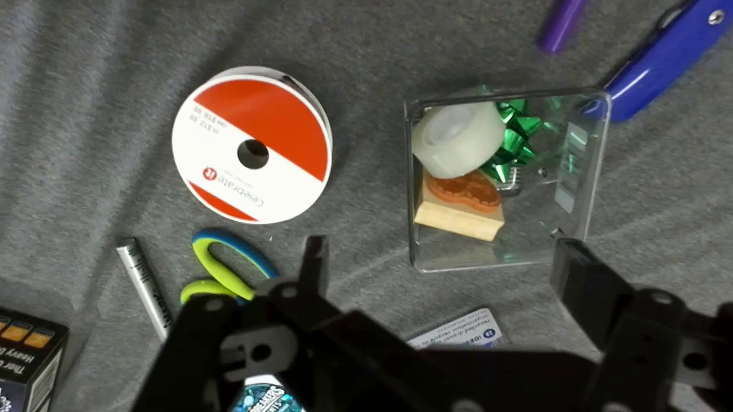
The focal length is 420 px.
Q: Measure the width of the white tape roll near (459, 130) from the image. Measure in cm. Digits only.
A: 5.0
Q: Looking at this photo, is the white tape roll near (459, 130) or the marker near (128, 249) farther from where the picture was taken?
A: marker
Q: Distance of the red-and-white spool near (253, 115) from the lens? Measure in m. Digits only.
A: 0.256
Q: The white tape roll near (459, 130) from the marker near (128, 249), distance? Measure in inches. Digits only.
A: 10.0
